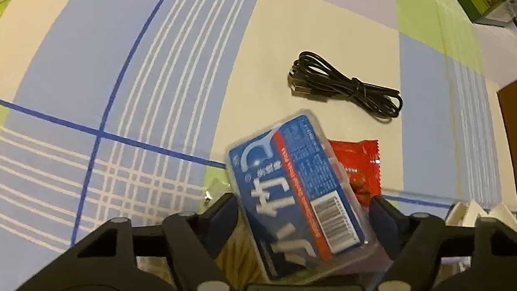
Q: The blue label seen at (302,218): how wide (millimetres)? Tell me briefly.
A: Looks like 47 mm.
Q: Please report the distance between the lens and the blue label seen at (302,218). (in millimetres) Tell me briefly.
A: Roughly 135 mm.
